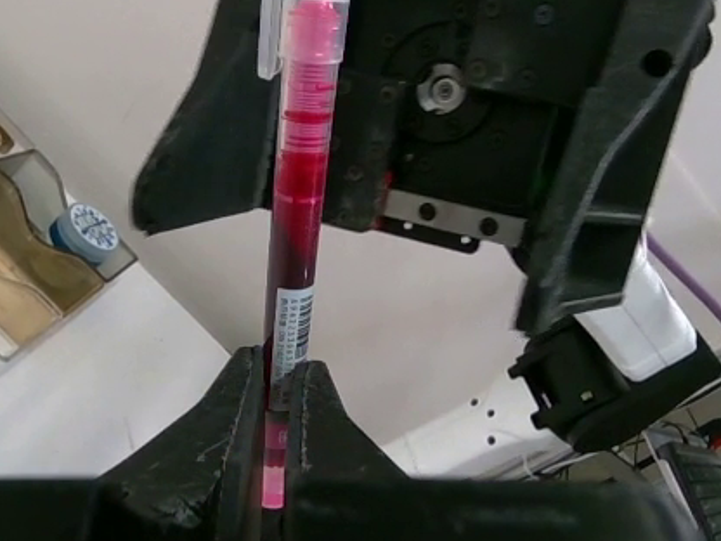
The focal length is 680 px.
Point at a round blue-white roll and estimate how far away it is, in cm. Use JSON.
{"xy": [84, 229], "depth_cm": 67.9}
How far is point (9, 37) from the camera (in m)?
0.81
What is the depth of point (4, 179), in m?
0.65
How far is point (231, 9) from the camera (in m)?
0.19
